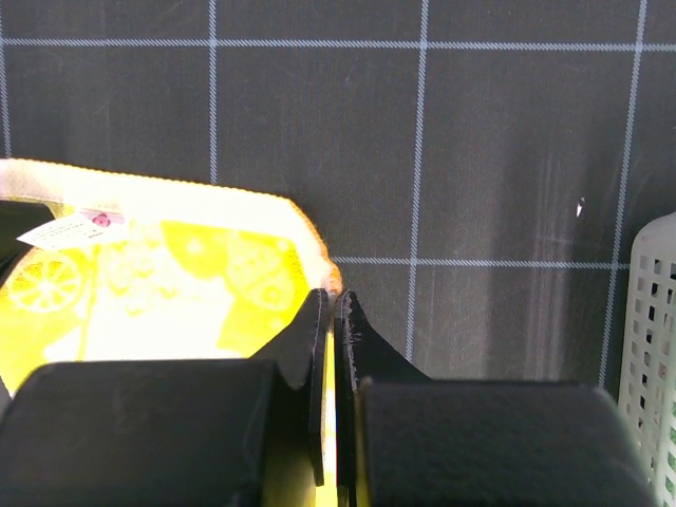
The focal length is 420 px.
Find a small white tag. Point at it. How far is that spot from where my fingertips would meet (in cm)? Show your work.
Where the fingertips would meet: pixel (331, 303), depth ≈ 14.9 cm
Small white tag: pixel (86, 227), depth ≈ 21.0 cm
Forward = object depth − fingertip depth = 21.0 − 14.9 = 6.1 cm
Right of the fingertips ≈ -12.7 cm
Down from the fingertips ≈ -3.1 cm
Straight-line distance = √(forward² + right² + down²) = √(6.1² + (-12.7)² + (-3.1)²) = 14.4 cm
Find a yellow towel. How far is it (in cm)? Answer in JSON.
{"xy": [198, 269], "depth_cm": 21.5}
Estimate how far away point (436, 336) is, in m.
0.220
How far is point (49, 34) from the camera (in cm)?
20.6
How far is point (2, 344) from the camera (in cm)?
21.7
